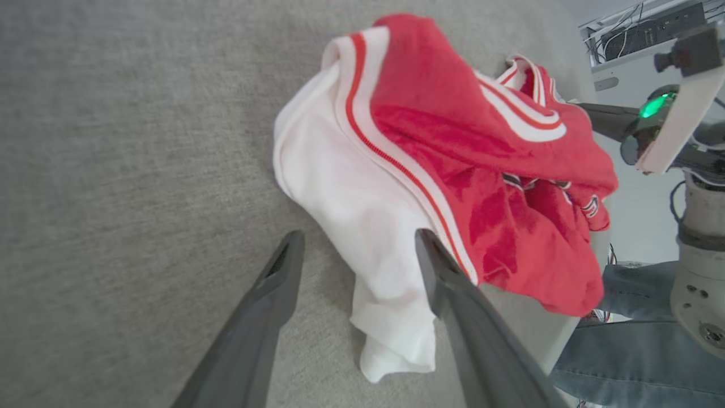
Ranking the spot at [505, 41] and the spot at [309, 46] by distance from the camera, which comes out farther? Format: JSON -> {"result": "spot at [505, 41]"}
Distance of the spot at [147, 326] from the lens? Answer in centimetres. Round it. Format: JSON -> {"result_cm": 10}
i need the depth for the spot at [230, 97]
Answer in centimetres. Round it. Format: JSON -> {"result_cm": 12}
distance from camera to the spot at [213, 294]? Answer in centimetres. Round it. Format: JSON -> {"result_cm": 11}
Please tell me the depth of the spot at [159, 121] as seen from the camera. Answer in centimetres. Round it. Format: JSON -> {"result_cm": 10}
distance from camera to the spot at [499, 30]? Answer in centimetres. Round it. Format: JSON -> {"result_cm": 25}
